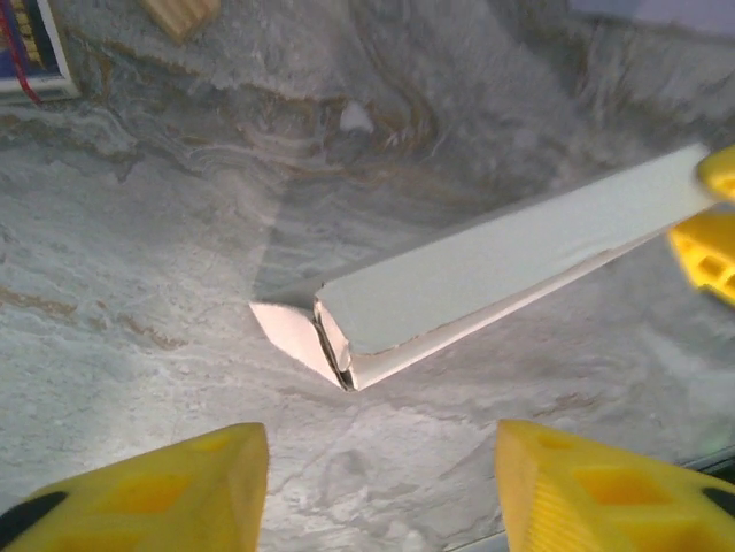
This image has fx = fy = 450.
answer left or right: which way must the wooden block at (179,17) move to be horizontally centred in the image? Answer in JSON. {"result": "right"}
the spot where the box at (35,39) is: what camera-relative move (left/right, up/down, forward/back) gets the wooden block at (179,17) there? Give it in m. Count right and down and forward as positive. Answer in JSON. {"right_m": -0.052, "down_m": 0.025, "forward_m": -0.026}
